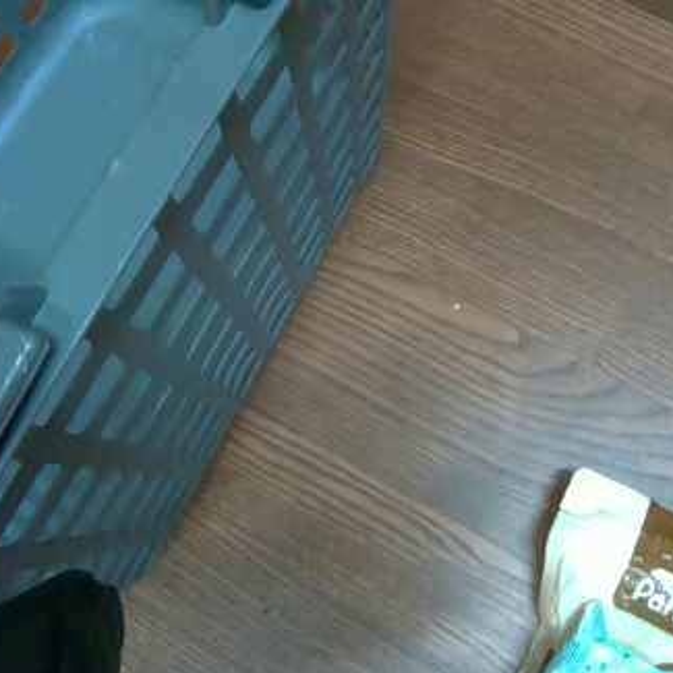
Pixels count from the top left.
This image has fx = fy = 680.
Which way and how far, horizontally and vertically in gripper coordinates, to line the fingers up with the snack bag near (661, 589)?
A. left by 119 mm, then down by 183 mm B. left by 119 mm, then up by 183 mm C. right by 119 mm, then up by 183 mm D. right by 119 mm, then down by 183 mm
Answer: D
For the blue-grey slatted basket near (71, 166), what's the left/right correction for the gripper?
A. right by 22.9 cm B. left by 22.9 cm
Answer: B
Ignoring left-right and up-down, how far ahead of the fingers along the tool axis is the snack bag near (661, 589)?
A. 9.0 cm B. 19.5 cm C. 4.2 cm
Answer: B
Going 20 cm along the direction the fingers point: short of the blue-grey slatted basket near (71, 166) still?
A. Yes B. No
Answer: A
